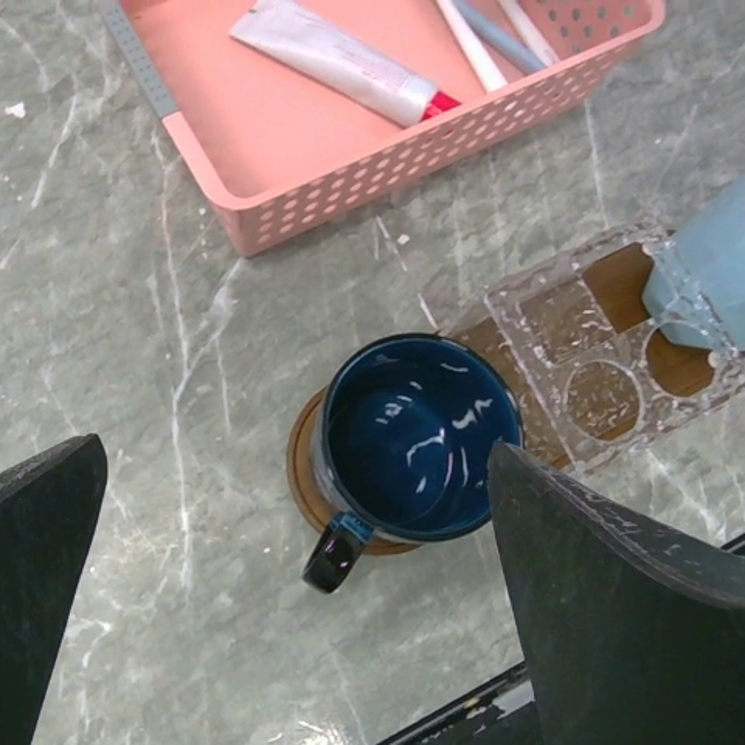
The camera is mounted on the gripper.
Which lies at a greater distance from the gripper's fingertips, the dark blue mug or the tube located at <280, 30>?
tube
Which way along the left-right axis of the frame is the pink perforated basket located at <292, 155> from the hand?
left
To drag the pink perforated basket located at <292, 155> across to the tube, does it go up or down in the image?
up
